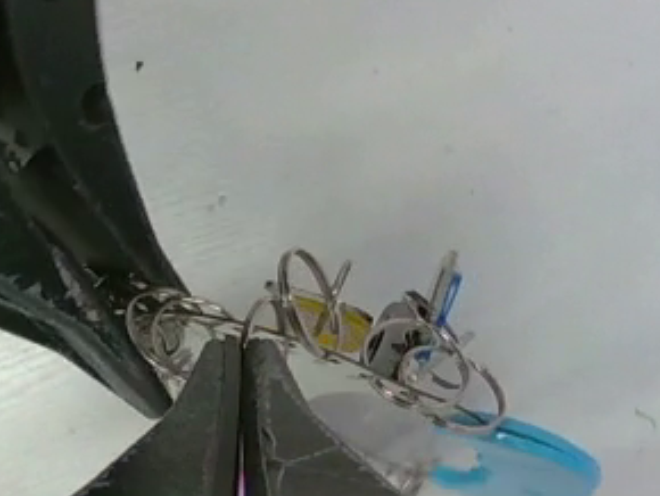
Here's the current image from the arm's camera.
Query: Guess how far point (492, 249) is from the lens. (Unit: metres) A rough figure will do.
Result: 0.35 m
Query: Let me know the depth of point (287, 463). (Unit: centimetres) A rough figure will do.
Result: 9 cm
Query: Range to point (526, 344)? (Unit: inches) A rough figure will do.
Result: 13 in
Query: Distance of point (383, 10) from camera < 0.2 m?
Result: no
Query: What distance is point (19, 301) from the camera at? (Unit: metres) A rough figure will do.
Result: 0.16 m
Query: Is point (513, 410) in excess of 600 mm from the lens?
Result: no
